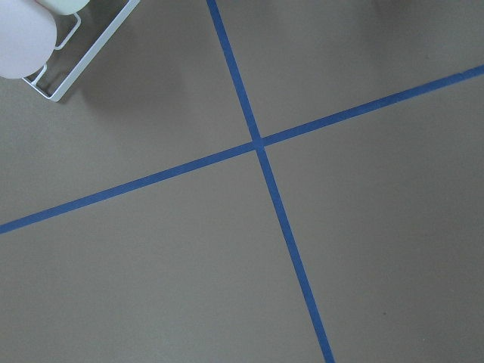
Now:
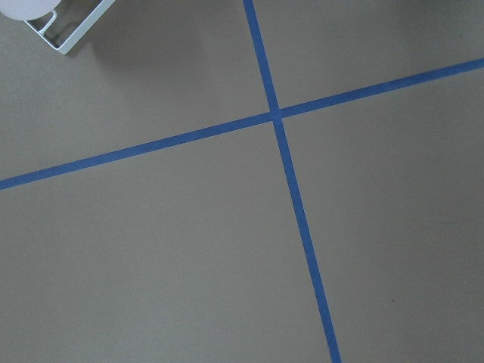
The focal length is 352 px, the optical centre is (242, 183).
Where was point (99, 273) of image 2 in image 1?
[101, 306]
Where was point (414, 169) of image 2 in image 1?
[393, 185]
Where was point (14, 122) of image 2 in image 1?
[13, 168]
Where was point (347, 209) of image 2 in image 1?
[333, 228]
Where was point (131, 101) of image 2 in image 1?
[121, 141]
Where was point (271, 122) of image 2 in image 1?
[254, 151]
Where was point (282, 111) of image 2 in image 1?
[264, 140]
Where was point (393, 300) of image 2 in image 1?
[385, 313]
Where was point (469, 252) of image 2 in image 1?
[453, 261]
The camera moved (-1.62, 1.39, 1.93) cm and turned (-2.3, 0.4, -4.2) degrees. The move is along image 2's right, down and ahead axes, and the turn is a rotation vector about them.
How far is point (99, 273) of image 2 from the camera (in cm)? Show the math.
In image 1: (101, 306)
Lens distortion: small
Corrected for the turn = (101, 306) rotated by (2.3, -0.4, 4.2) degrees = (92, 280)
Disparity in x = 92 - 99 = -7 px, too small to triangulate
Depth by eye ≈ 38.0 cm
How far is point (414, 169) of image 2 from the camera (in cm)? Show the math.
In image 1: (393, 185)
Lens distortion: small
Corrected for the turn = (393, 185) rotated by (2.3, -0.4, 4.2) degrees = (390, 182)
Disparity in x = 390 - 414 = -24 px
Pixels from centre = 390 - 242 = 148 px
Depth = (focal length * move right - pixels from centre * move ahead) / disparity = (352 * (-1.62) - 148 * 1.93) / (-24) = (-570.24 - 285.64) / (-24) = -855.88 / (-24) = 35.7 cm
